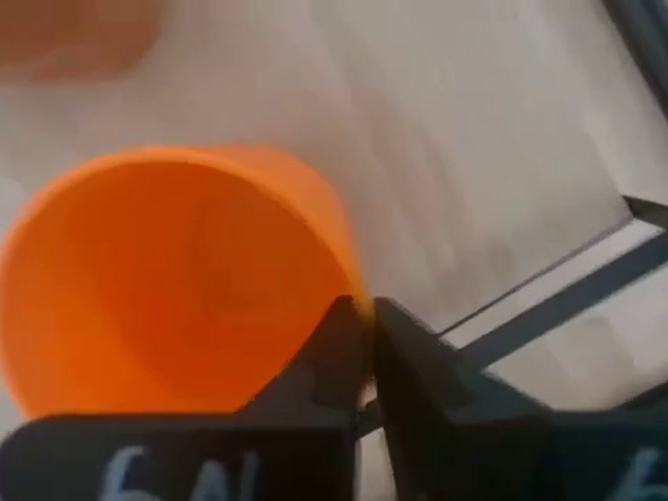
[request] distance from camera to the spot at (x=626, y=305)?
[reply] 35.6 centimetres.
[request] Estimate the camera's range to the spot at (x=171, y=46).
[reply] 32.3 centimetres.
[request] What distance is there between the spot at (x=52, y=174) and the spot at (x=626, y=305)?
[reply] 45.6 centimetres.
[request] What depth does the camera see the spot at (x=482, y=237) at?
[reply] 35.6 centimetres.
